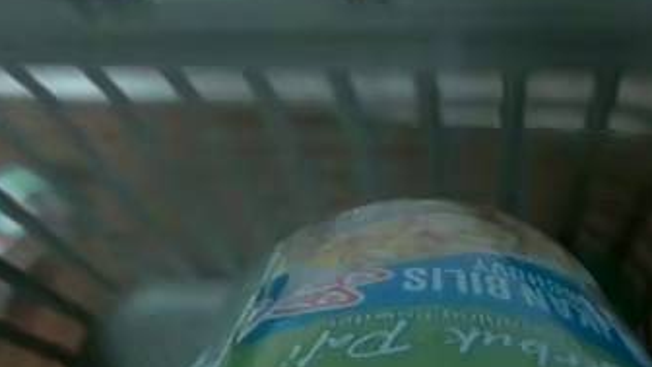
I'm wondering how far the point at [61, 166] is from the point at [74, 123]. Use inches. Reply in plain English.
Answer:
Straight-line distance, the point at [74, 123] to the point at [61, 166]: 1.5 in.
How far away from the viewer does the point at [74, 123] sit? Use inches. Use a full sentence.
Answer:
The distance between the lens and the point at [74, 123] is 12.6 in.
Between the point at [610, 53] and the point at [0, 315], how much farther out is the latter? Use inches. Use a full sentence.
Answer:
Subtracting the depth of the point at [610, 53] from that of the point at [0, 315] gives 6.0 in.
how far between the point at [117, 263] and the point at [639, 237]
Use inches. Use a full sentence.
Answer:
The distance separating the point at [117, 263] and the point at [639, 237] is roughly 12.3 in.
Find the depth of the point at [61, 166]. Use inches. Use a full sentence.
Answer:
In this image, the depth of the point at [61, 166] is roughly 13.7 in.
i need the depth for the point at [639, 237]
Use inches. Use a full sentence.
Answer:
Seen from the camera, the point at [639, 237] lies at a depth of 11.8 in.
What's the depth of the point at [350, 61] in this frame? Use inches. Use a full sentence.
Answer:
The camera sees the point at [350, 61] at a depth of 10.2 in.
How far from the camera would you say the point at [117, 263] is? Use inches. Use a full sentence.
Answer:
The range from the camera to the point at [117, 263] is 16.4 in.
